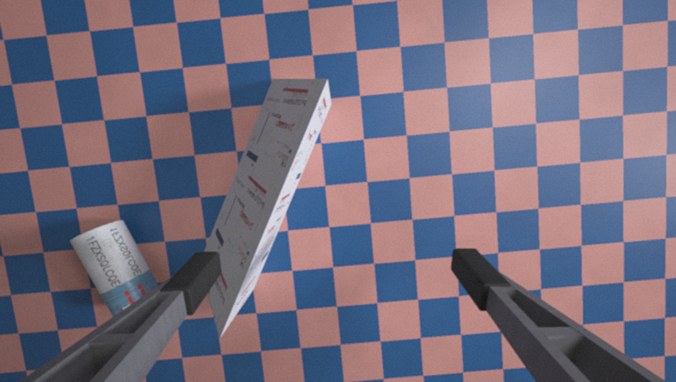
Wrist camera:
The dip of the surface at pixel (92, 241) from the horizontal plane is 20 deg.
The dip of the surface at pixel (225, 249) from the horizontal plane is 55 deg.
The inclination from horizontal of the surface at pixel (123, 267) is 48 deg.
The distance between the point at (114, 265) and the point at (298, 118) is 13.2 cm.
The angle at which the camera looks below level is 85 deg.
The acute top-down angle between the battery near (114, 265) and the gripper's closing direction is 65 deg.
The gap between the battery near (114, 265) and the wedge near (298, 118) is 2.5 cm.
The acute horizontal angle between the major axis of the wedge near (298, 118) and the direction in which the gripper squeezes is 66 deg.
